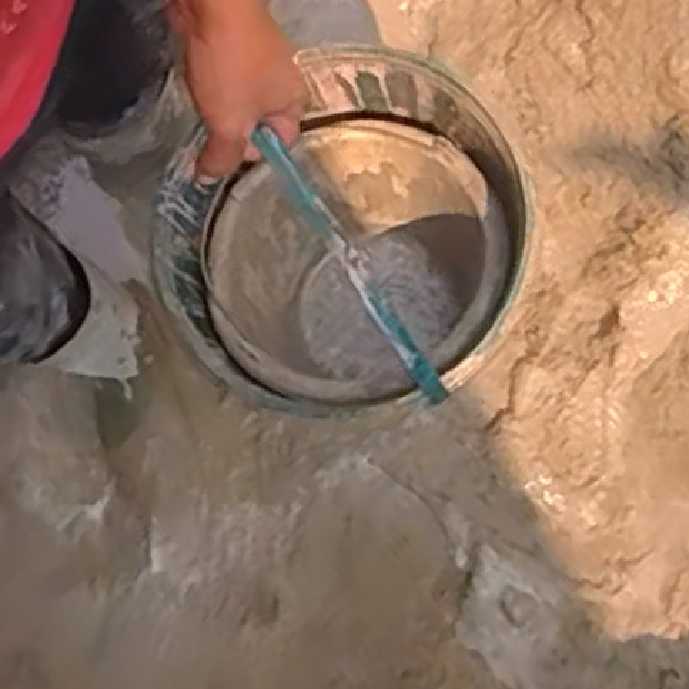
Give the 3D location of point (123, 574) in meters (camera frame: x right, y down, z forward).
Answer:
(-0.267, 0.272, 1.317)

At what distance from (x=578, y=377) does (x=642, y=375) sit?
0.083 metres

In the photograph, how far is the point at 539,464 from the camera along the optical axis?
136.4 centimetres

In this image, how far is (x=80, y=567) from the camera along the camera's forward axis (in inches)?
51.61

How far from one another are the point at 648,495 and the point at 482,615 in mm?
261

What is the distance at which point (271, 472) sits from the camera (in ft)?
4.399

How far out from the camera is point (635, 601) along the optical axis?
134.4cm

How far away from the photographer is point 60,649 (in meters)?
1.287

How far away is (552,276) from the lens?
1.389 metres

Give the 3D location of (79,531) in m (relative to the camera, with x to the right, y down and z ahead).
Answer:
(-0.322, 0.222, 1.318)

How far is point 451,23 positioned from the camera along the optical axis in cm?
140.3

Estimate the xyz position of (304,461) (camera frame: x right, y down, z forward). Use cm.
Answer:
(-5.0, 14.1, 134.2)

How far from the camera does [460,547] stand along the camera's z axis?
1.332m

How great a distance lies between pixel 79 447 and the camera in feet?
4.344
